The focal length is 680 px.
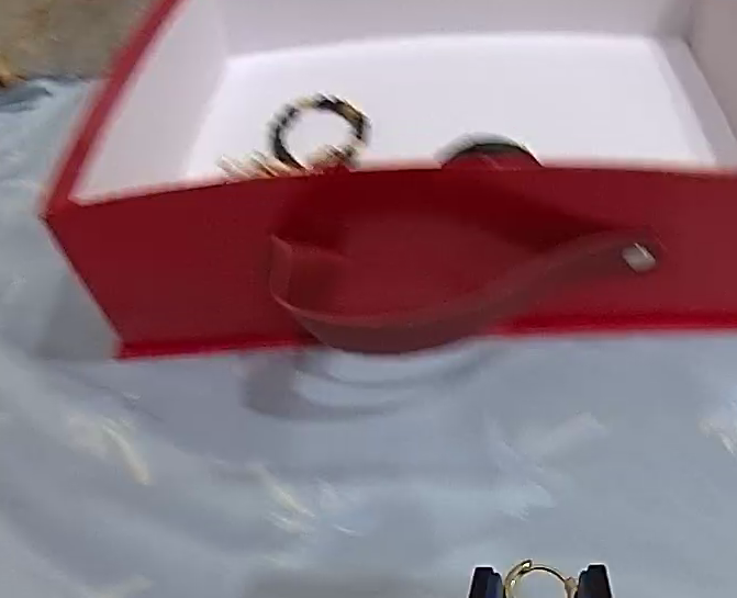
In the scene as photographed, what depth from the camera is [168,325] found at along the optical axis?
0.289 metres

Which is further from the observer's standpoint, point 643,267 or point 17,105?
point 17,105

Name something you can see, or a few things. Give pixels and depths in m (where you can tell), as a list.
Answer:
- open red box (473, 259): 0.249 m
- dark beaded ring (320, 127)

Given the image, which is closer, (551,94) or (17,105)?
(551,94)

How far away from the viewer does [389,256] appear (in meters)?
0.250

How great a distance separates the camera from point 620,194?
219 millimetres

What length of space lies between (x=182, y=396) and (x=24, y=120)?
33.9 centimetres

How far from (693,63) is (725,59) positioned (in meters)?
0.045

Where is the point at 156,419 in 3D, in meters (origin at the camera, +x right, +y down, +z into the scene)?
(-0.091, 0.047, 0.274)

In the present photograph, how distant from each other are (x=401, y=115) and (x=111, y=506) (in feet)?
0.844

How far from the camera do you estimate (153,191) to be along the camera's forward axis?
23.0 centimetres

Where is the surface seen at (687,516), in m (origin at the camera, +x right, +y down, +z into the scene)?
(0.110, 0.075, 0.208)

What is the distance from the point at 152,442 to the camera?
0.265 m

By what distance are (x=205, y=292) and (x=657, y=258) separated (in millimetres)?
178

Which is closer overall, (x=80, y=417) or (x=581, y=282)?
(x=581, y=282)

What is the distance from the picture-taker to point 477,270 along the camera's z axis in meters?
0.253

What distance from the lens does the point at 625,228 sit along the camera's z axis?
232 millimetres

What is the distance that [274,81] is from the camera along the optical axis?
42.6cm
